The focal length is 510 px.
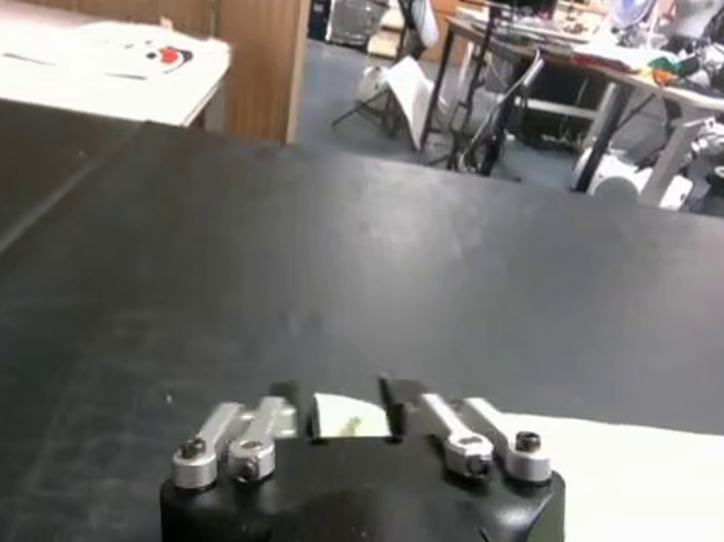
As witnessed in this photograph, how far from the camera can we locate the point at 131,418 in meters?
0.220

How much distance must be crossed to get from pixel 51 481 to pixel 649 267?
0.485m

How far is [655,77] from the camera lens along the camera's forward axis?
1635 mm

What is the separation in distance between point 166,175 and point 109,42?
0.452 m

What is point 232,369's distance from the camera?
26.0 cm

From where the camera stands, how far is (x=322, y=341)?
294mm

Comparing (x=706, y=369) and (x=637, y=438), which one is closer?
(x=637, y=438)

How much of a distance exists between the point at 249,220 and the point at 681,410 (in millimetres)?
317

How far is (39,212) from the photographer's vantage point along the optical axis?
1.126 ft

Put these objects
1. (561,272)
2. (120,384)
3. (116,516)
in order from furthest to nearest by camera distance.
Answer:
(561,272) > (120,384) > (116,516)

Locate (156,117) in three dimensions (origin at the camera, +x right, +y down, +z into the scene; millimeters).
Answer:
(-249, -186, 591)

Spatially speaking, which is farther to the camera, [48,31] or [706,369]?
[48,31]

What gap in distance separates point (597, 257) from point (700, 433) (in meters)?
0.201

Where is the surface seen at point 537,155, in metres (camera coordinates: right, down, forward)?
(1.250, -0.827, 3.716)

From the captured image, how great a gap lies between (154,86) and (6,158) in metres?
0.311

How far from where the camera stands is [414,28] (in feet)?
12.049

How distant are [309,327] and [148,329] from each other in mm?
92

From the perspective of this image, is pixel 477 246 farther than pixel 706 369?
Yes

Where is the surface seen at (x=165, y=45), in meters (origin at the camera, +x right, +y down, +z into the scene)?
(-0.325, -0.372, 0.805)

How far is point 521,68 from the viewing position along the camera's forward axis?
217.9 cm

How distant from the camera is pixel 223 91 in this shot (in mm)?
1072

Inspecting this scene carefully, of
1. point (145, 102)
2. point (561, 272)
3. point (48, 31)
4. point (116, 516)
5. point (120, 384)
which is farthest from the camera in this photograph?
point (48, 31)

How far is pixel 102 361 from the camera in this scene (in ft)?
0.800
